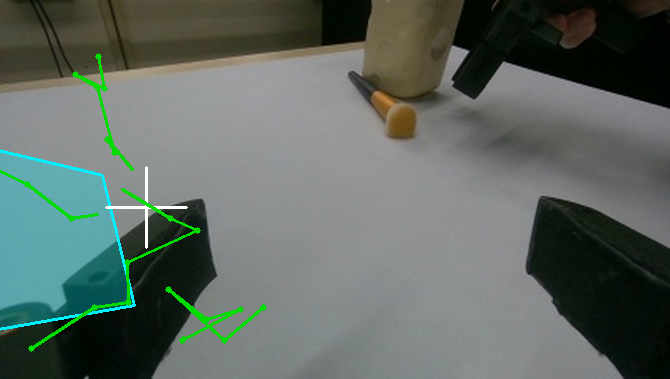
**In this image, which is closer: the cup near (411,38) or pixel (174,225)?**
Pixel (174,225)

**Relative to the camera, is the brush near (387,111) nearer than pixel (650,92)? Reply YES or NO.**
YES

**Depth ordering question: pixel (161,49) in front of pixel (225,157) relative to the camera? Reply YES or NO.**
NO

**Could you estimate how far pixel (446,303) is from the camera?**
0.179 m

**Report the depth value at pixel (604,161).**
0.328 m

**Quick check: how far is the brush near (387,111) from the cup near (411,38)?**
0.089 m

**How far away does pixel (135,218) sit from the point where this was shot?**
0.206 m

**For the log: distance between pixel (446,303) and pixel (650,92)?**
0.742 m

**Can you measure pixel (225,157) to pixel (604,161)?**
0.351 m

